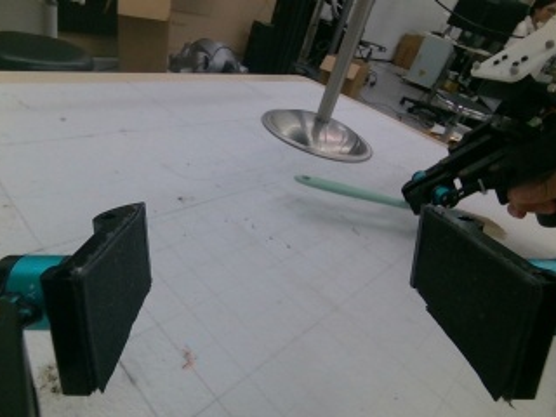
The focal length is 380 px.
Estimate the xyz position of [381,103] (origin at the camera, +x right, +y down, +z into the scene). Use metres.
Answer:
(0.899, -0.925, 3.405)

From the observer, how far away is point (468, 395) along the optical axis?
215 millimetres

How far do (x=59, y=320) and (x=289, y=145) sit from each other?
393mm

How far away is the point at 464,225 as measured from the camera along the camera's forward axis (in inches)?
3.59

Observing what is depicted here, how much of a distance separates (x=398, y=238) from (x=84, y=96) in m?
0.352

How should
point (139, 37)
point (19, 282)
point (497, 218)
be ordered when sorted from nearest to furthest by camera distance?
point (19, 282)
point (497, 218)
point (139, 37)

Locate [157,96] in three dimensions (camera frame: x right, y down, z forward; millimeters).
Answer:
(-149, -138, 451)

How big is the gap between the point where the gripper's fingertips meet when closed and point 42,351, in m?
0.125

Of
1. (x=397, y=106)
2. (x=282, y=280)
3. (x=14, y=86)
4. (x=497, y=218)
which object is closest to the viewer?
(x=282, y=280)

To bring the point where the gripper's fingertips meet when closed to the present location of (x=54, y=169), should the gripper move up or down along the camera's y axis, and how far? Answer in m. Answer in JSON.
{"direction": "up", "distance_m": 0.037}

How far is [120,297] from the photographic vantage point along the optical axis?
0.079 m

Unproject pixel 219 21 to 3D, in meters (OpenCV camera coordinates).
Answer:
(-0.466, -1.481, 2.950)

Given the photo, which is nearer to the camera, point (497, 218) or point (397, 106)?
point (497, 218)

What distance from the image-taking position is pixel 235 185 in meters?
0.329

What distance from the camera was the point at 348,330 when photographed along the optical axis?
0.227 meters

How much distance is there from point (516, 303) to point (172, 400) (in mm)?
141

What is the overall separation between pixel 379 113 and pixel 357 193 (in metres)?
0.390

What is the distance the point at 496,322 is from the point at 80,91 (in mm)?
446

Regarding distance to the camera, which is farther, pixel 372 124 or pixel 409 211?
pixel 372 124

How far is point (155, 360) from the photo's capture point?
0.171 meters

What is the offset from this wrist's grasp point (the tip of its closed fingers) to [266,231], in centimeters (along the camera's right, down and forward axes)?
(-0.9, 1.0, 17.1)

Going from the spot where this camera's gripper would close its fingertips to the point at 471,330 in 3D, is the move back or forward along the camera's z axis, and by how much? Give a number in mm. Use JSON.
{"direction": "back", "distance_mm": 31}

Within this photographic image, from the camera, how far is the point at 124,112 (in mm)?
389

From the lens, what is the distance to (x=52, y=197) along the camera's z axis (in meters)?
0.243

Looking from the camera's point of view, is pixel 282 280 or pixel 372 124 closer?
pixel 282 280

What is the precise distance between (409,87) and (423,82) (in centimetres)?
15.5

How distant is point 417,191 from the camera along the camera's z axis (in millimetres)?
349
